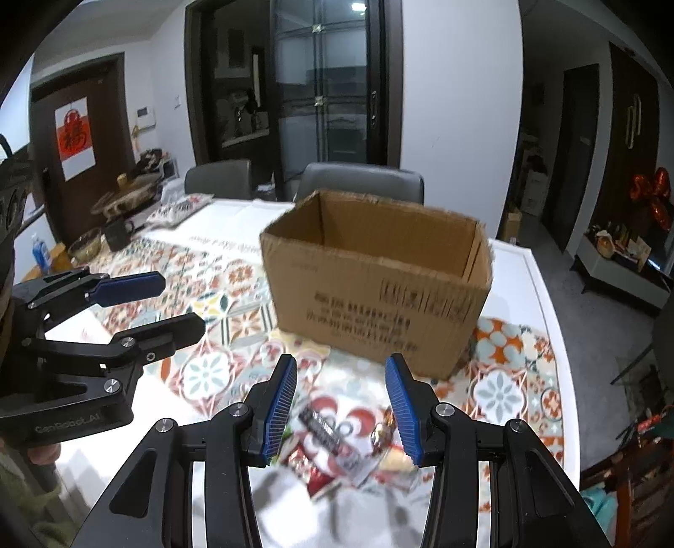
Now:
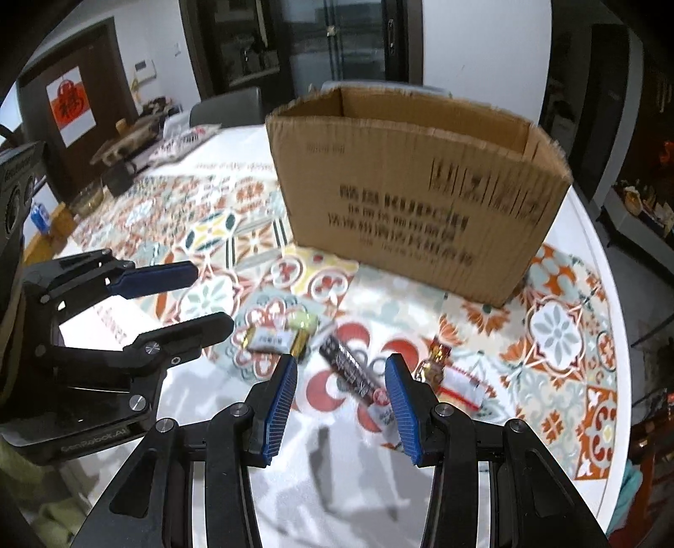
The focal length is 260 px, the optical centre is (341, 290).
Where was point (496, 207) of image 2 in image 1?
[430, 312]
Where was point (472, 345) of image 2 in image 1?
hidden
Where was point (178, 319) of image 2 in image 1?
[181, 384]
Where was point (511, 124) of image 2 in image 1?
[461, 225]
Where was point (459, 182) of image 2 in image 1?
[401, 296]
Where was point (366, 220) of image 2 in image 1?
[335, 319]
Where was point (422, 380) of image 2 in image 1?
[375, 440]
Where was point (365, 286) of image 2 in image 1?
[334, 367]
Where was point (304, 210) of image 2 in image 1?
[287, 306]
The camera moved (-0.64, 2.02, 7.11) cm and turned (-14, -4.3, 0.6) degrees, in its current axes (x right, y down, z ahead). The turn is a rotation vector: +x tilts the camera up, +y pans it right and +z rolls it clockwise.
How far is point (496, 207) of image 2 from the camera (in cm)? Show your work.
Match in image 1: (430, 312)
Lens distortion: too large to triangulate
Depth ≈ 14.4 cm
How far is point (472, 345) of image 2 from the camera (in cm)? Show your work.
Match in image 1: hidden, so can't triangulate
Depth ≈ 20.6 cm
